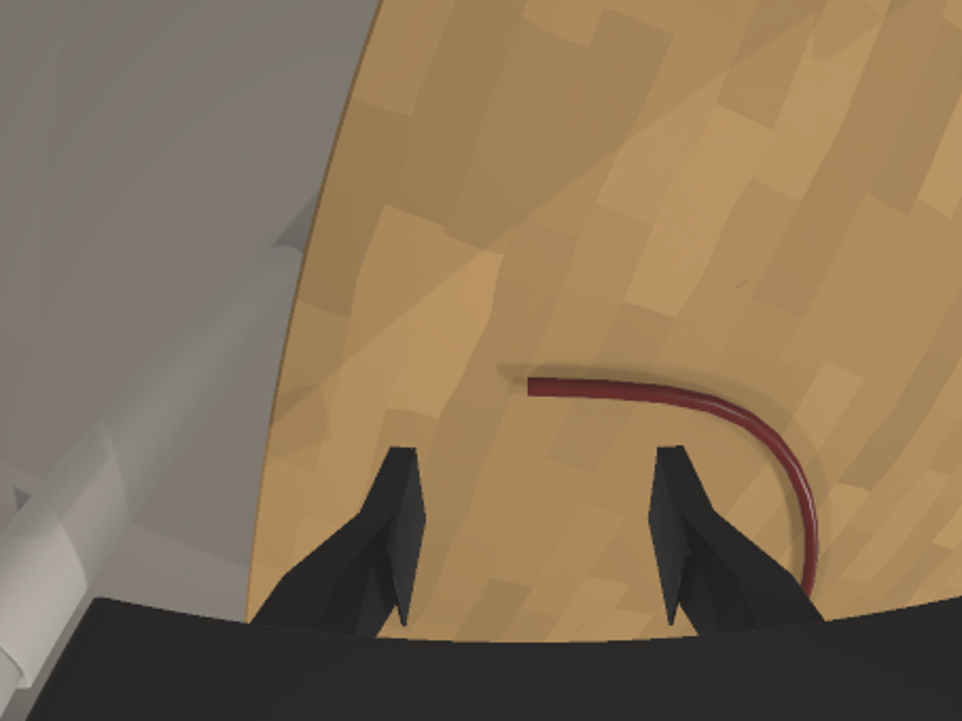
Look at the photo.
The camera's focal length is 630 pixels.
Which one's nearer to the gripper jaws — the surface at [738, 109] or the surface at [551, 596]?
Answer:
The surface at [738, 109].
